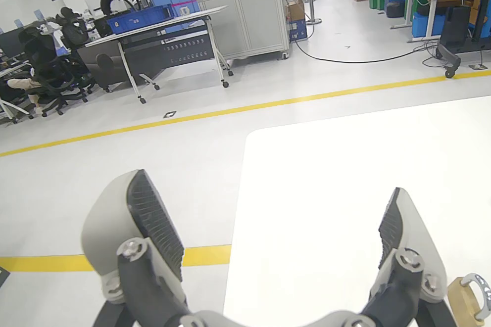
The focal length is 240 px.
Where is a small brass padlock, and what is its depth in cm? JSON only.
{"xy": [470, 317], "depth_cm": 20.8}
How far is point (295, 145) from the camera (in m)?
0.47
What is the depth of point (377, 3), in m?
4.51
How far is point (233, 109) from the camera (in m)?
2.39
